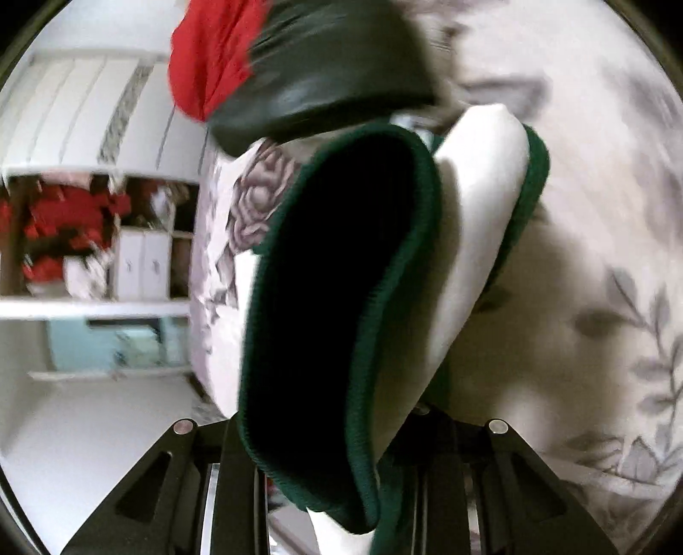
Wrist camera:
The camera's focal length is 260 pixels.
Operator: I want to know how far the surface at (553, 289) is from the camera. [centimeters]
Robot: Looks like 11.5 cm.
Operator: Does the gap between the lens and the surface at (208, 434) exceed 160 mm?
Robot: no
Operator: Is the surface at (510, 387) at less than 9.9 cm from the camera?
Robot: no
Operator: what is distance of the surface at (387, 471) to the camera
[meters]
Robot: Around 0.070 m.
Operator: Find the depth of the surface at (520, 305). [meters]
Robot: Looks like 0.130 m.
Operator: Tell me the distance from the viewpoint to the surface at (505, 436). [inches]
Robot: It's 2.5 in away.
